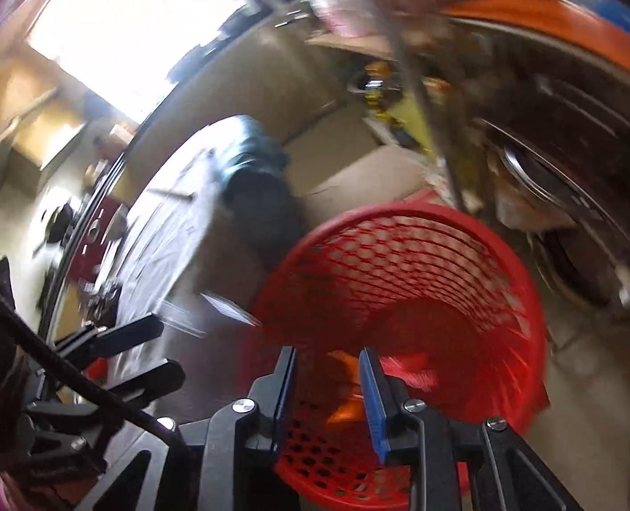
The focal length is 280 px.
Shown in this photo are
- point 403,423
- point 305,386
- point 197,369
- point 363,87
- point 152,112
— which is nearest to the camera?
point 403,423

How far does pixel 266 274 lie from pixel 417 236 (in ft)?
0.475

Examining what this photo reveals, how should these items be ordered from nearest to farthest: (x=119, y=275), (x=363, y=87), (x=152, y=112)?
1. (x=119, y=275)
2. (x=363, y=87)
3. (x=152, y=112)

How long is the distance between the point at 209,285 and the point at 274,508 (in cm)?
25.8

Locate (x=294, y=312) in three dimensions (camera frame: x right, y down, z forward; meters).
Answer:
(-0.021, 0.056, 0.266)

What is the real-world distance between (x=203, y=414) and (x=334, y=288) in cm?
18.1

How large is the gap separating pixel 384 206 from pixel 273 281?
12.3 cm

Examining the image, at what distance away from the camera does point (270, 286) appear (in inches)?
10.12

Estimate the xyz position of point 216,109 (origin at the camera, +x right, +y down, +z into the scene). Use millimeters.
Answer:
(-566, -846, 1344)

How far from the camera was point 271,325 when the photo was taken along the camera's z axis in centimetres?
25.0

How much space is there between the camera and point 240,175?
11.23 inches

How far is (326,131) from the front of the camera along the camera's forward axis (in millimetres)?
1457

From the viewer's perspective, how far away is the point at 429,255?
0.238m

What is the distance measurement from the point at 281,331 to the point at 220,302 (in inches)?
2.56

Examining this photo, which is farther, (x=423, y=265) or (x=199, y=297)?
(x=423, y=265)

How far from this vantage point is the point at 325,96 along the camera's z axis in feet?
4.667

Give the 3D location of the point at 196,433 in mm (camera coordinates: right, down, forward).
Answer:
(-36, 52, 63)

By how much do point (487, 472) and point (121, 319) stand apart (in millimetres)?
500

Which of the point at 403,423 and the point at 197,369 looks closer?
the point at 403,423

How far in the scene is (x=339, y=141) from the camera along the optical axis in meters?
1.338

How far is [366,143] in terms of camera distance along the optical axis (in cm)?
121.0

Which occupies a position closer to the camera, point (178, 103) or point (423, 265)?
point (423, 265)

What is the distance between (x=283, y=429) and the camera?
72 millimetres
